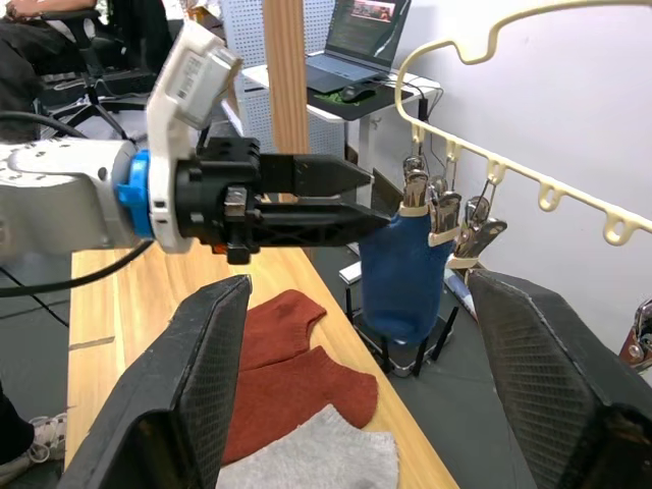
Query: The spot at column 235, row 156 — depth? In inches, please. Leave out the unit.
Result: 8.5
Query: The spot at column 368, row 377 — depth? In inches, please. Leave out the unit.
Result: 16.7
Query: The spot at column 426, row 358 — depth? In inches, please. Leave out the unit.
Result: 44.3
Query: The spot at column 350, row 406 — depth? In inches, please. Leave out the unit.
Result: 15.9
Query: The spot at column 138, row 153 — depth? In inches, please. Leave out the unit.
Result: 8.5
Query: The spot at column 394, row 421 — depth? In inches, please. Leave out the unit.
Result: 15.4
